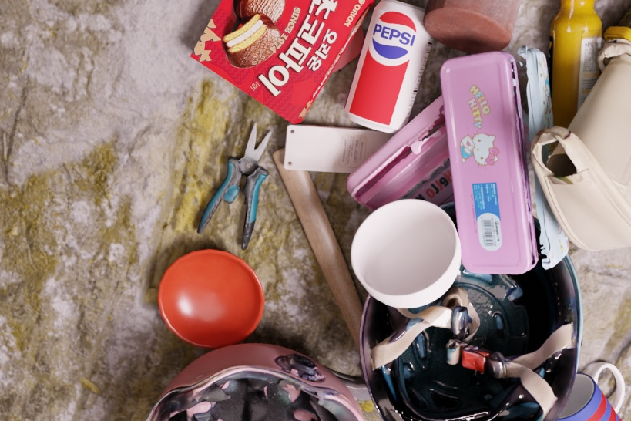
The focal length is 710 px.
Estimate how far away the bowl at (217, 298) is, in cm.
82.4
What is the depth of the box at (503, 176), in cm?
69.9
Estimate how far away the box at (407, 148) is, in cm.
78.1
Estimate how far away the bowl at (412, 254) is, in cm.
68.8
